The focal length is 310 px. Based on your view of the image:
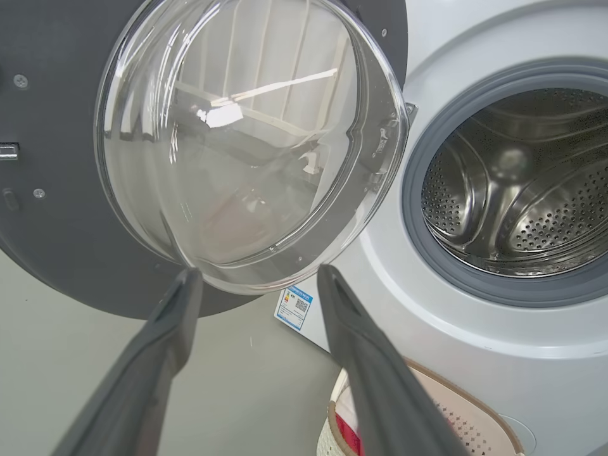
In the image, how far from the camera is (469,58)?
1.463 feet

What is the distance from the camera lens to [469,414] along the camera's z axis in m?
0.558

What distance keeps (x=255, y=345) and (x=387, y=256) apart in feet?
1.088

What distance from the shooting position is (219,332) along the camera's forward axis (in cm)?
63.5

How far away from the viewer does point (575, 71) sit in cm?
40.3

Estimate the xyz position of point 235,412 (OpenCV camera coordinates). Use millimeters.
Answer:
(-121, 328, 517)

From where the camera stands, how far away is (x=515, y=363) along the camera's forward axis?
0.516 m

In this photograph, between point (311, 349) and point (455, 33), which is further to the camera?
point (311, 349)

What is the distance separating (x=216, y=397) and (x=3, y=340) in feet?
1.202

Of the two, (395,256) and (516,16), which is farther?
(395,256)

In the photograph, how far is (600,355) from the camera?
1.471 feet

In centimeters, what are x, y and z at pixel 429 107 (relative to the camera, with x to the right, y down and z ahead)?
(18.5, -18.0, 48.2)

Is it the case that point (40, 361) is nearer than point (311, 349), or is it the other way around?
point (40, 361)

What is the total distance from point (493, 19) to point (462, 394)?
59.1 centimetres

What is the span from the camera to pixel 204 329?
629 mm

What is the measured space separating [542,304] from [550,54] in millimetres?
346

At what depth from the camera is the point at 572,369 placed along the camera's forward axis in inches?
18.56

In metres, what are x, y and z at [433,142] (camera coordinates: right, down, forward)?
(0.197, -0.132, 0.498)

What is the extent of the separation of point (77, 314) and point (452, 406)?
0.709 metres

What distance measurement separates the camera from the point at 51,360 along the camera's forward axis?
443mm

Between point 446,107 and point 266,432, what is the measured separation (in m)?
0.602
